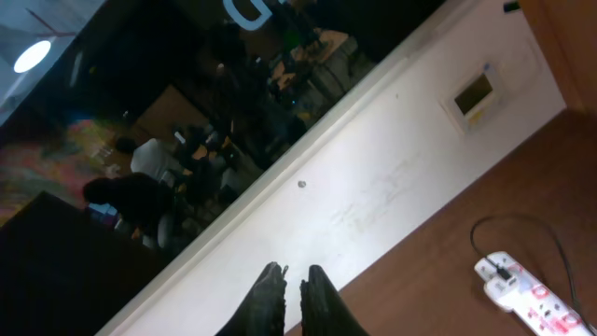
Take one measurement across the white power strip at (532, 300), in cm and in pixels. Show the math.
Actual span ≈ 7.1 cm
Edges: (519, 317), (545, 285)
Span in the image = √((545 − 519)² + (317 − 285)²) = 41 px
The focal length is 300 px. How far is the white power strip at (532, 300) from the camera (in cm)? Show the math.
Distance from the camera = focal length × actual span / span in the image = 300 × 7.1 / 41 = 52.0 cm
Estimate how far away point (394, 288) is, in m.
0.733
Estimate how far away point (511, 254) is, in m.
0.604
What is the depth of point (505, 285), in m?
0.526
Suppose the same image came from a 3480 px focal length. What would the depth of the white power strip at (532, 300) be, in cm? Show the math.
Distance from the camera = focal length × actual span / span in the image = 3480 × 7.1 / 41 = 602.6 cm
